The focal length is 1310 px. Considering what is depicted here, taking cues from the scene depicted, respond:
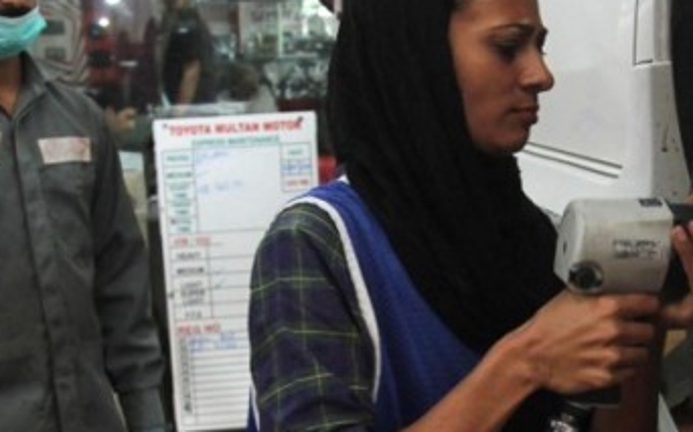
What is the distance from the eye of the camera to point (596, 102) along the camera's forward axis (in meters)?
2.19

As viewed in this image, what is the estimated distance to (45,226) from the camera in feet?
8.01

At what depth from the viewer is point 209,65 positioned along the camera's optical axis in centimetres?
662

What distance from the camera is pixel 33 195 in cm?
243

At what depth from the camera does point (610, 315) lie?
1199 millimetres

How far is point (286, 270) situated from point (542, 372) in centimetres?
27

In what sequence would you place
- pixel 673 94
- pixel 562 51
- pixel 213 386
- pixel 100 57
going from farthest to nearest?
pixel 100 57, pixel 213 386, pixel 562 51, pixel 673 94

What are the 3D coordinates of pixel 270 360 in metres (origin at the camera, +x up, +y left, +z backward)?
(-0.14, 0.08, -1.30)

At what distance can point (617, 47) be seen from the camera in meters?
2.05

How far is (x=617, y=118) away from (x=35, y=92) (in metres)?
1.11

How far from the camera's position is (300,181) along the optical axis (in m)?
5.16

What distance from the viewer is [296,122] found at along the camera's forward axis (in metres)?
5.18

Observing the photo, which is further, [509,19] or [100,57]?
[100,57]

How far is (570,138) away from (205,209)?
2.92 metres

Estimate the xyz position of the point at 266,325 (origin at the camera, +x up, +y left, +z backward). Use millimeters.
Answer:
(-109, 79, -1307)

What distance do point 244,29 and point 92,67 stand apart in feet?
2.58

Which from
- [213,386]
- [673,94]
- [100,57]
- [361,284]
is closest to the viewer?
[361,284]

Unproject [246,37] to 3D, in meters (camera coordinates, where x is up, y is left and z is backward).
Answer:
(0.90, 0.51, -6.75)

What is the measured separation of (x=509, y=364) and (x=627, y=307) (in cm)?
12

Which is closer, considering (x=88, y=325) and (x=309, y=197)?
(x=309, y=197)

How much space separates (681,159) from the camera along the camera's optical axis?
1986 mm

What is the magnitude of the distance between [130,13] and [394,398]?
5.54 meters

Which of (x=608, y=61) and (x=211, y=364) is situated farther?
(x=211, y=364)
